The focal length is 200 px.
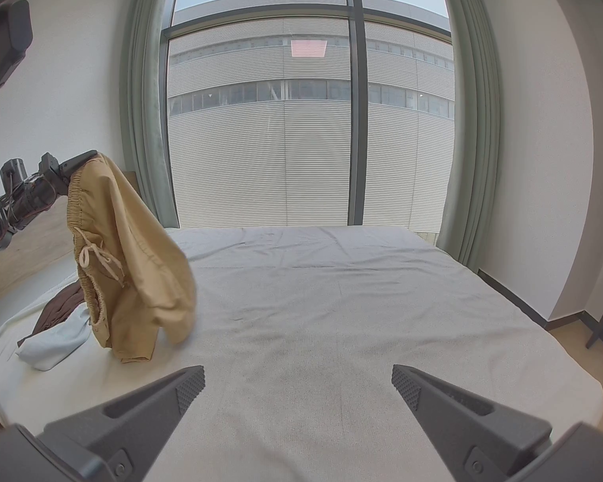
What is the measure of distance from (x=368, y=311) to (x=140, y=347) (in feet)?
1.89

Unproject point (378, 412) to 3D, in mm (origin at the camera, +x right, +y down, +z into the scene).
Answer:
(125, 265, 242)

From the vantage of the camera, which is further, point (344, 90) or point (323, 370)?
point (344, 90)

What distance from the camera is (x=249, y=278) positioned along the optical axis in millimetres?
692

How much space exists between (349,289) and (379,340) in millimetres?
235

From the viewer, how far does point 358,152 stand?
1.30 metres

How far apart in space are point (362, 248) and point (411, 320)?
0.53 m

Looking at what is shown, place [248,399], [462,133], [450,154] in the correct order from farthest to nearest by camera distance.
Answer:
[450,154] > [462,133] > [248,399]

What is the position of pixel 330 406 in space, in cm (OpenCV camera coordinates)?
(4.8, 26.2, 26.1)

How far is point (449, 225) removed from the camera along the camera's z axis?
1.34 metres

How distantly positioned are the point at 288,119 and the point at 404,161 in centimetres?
86.9

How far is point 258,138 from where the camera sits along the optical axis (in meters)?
1.40

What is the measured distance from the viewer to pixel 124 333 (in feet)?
1.18

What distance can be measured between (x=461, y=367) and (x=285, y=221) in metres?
1.40

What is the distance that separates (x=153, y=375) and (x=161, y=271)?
0.716 ft

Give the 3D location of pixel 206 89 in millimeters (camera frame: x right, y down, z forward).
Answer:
(-694, -1154, 1268)

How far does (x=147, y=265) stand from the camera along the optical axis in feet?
1.09

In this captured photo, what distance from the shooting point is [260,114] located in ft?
4.42

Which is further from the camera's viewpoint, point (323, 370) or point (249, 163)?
point (249, 163)

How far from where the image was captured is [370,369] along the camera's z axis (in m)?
0.33

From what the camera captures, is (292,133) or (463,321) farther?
(292,133)

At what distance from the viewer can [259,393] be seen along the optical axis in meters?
0.29

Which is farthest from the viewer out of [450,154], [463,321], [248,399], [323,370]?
[450,154]
